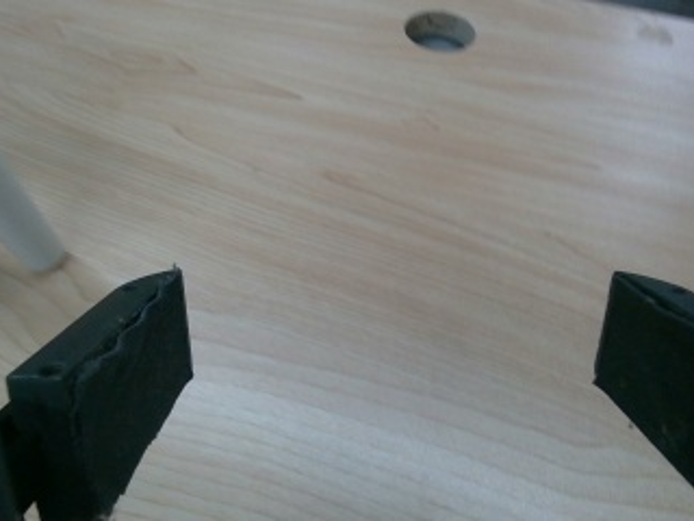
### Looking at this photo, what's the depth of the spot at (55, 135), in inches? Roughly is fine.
The depth is 10 in.

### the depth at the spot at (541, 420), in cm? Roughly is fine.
Around 19 cm.

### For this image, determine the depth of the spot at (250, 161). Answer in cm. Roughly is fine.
Around 26 cm.

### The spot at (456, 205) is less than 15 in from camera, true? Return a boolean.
True

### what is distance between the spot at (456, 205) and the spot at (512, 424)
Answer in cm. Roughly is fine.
Roughly 11 cm.

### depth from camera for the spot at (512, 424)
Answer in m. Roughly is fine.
Roughly 0.18 m from the viewpoint.

